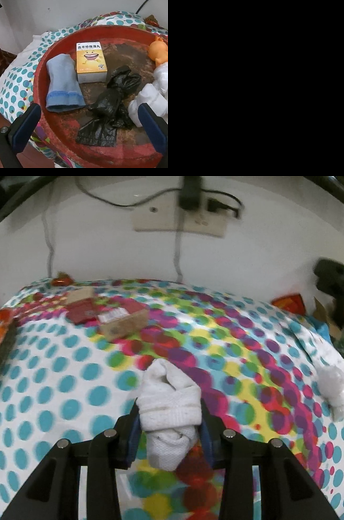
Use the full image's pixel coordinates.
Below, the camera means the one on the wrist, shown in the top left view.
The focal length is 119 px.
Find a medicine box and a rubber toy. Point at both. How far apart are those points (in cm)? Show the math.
Medicine box: pixel (91, 63), depth ≈ 20.7 cm
Rubber toy: pixel (161, 55), depth ≈ 20.8 cm
Difference across the image ≈ 14.4 cm
Depth difference = 20.8 - 20.7 = 0.1 cm
Straight-line distance = sqrt(difference across the image^2 + depth difference^2) = sqrt(14.4^2 + 0.1^2) = 14.4 cm
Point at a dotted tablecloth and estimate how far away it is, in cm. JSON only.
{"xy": [16, 82], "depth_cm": 34.3}
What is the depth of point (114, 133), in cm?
14.8
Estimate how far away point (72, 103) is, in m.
0.155
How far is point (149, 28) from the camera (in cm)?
36.4
